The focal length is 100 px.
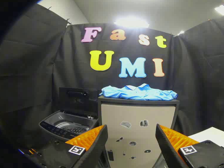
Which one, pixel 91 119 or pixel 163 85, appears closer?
pixel 91 119

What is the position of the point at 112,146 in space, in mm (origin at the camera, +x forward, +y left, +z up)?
(447, 25, -408)

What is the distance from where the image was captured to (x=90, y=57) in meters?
1.25

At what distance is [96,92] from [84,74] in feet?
2.13

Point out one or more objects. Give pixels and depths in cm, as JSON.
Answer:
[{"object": "top-loading washing machine", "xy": [69, 125], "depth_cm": 68.6}]

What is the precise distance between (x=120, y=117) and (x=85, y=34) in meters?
1.37

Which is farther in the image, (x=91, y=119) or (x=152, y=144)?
(x=91, y=119)

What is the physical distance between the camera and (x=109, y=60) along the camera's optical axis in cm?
125.2

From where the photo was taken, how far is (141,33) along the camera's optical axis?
1248 millimetres

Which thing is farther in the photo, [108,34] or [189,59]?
[108,34]

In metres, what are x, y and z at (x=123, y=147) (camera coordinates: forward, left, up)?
(0.436, -0.040, -0.410)

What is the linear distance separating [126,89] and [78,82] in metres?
0.79

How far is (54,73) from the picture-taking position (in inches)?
43.26

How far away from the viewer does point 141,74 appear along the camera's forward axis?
1186mm

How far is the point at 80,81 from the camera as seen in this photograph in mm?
1214

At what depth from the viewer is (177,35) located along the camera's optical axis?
110.2 centimetres

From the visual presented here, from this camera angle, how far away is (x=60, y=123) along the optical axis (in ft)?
2.18

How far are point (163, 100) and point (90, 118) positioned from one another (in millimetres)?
513
